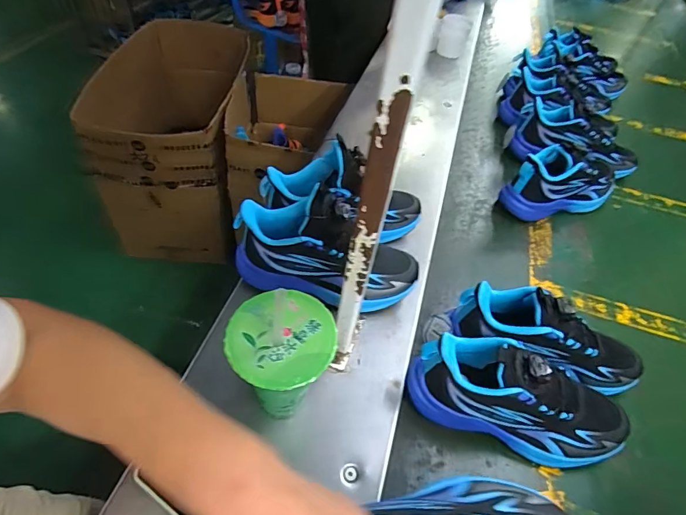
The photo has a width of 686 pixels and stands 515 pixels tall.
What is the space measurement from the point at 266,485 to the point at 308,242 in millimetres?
282

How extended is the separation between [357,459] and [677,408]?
0.407 meters

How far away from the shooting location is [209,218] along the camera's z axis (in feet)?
4.125

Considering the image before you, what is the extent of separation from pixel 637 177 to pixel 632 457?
0.639 m

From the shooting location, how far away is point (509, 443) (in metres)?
0.446

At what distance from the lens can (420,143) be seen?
0.815 meters

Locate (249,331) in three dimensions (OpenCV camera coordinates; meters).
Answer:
(-0.082, 0.065, 0.354)

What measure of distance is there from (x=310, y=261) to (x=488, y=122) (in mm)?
656

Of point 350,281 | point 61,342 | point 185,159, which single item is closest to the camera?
point 61,342

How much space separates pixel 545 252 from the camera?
67.0 centimetres

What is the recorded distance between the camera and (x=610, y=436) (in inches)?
17.40

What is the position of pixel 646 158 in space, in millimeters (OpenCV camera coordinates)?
(662, -216, 919)

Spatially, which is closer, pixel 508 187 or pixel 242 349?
pixel 242 349

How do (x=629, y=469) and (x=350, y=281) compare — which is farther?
(x=629, y=469)

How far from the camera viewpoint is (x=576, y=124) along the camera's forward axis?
0.757 m

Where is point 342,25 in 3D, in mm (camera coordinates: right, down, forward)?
(-4, -660, 1168)

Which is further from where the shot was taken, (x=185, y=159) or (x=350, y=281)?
(x=185, y=159)

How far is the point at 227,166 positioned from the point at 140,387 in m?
0.921

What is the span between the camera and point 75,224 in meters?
1.788

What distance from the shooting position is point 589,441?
0.435 m

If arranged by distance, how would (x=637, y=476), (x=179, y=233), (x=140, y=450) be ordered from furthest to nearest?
(x=179, y=233) → (x=637, y=476) → (x=140, y=450)

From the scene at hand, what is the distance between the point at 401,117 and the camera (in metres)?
0.247

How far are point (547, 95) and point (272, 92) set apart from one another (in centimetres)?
78.5
